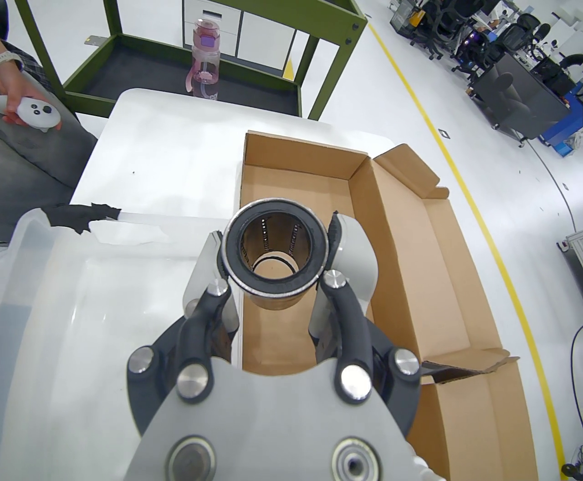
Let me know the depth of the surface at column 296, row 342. 279 mm.
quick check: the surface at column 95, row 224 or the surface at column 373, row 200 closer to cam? The surface at column 95, row 224.
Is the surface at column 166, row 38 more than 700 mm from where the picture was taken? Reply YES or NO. YES.
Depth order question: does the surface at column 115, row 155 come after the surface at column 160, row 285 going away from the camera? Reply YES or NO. YES.
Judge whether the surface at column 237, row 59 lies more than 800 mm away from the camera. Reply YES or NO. YES.
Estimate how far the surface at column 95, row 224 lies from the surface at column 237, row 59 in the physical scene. 1897 mm.
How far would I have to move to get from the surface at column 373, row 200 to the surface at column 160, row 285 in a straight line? 333 mm.
